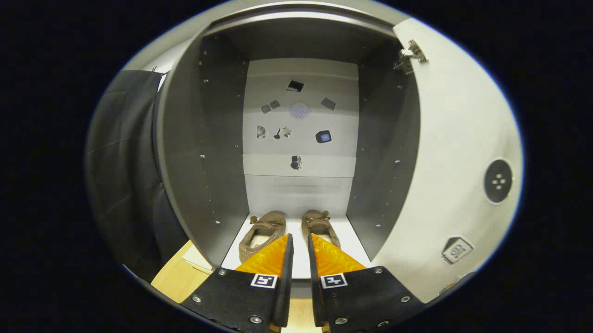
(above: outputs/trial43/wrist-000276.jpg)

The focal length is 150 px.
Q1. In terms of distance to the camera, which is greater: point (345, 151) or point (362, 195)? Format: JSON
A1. {"estimate": "point (345, 151)"}

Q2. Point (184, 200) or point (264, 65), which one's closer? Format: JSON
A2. {"estimate": "point (184, 200)"}

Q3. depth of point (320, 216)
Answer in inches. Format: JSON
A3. {"estimate_in": 15.0}

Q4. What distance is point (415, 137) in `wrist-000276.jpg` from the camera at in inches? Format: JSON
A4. {"estimate_in": 7.0}

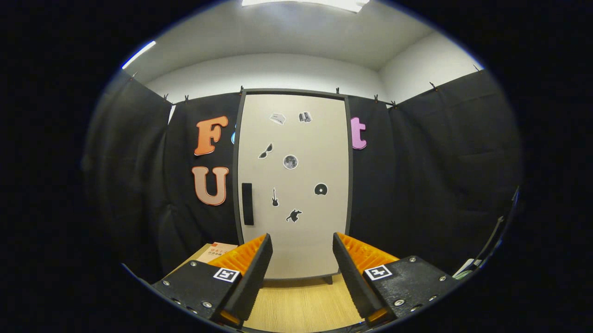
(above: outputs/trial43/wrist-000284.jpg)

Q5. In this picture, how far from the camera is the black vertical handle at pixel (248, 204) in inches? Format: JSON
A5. {"estimate_in": 17.5}

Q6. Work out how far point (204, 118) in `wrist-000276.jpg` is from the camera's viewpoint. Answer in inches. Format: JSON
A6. {"estimate_in": 8.7}

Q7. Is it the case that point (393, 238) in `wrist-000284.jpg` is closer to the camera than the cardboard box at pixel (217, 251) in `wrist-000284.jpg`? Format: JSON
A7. {"estimate": false}

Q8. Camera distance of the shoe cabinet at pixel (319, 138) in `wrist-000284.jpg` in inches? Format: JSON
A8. {"estimate_in": 19.4}

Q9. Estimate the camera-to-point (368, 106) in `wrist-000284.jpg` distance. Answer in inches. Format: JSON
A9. {"estimate_in": 48.3}

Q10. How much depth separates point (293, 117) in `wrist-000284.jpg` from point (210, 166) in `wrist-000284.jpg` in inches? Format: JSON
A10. {"estimate_in": 19.1}

